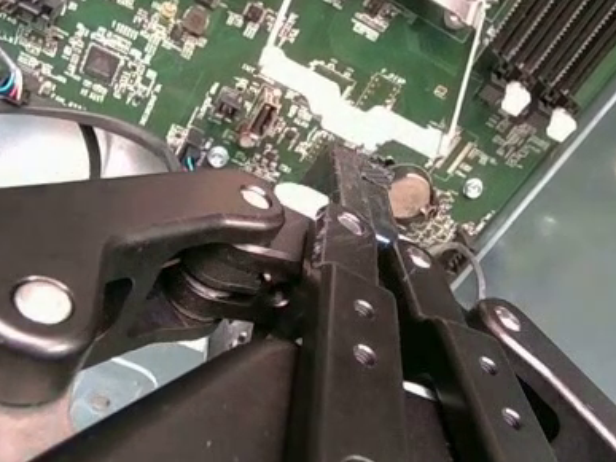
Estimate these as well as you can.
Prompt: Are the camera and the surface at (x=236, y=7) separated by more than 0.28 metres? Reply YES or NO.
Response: NO

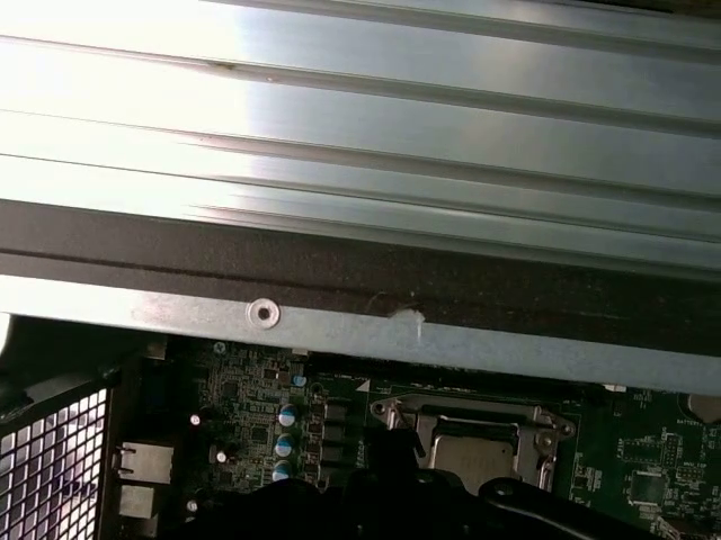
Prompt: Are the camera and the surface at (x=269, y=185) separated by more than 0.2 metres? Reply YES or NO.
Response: YES

